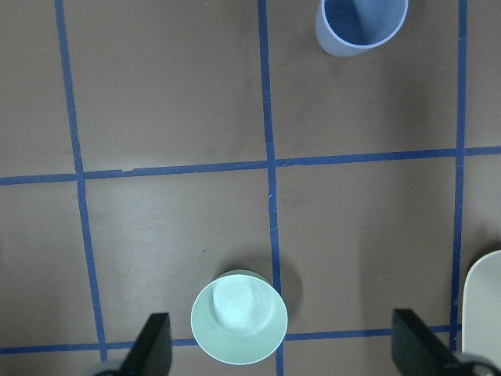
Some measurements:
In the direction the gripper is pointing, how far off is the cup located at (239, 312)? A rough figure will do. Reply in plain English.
In the pointing direction, the distance still to close between the jaws and the cup located at (239, 312) is 32 centimetres.
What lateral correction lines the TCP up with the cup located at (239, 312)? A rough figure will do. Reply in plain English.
To line the gripper up with the cup located at (239, 312), it needs to move 3 centimetres to the left.
